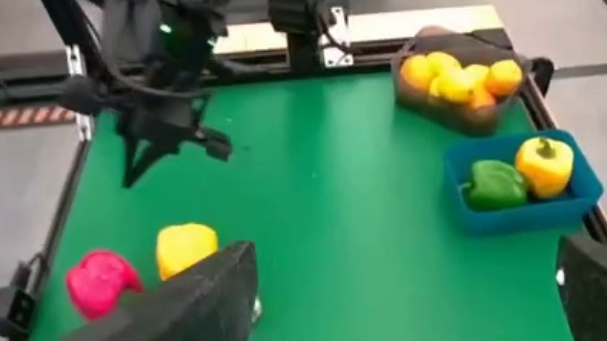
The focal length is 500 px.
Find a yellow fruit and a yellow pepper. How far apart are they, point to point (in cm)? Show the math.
Yellow fruit: pixel (504, 77), depth ≈ 74.0 cm
Yellow pepper: pixel (543, 162), depth ≈ 65.4 cm
Difference across the image ≈ 13.0 cm
Depth difference = 74.0 - 65.4 = 8.6 cm
Total distance = sqrt(difference across the image^2 + depth difference^2) = sqrt(13.0^2 + 8.6^2) = 15.6 cm
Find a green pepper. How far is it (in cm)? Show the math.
Pixel: (495, 191)
Edges: (464, 185), (526, 185)
Size in pixels = 526 - 464 = 62 px
Actual size ≈ 7.8 cm
Distance = focal length * actual size / size in pixels = 500 * 7.8 / 62 = 62.9 cm
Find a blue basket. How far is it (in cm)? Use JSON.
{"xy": [553, 214], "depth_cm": 64.8}
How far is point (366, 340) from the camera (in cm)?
58.1
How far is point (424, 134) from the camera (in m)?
0.808
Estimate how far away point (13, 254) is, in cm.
170.7
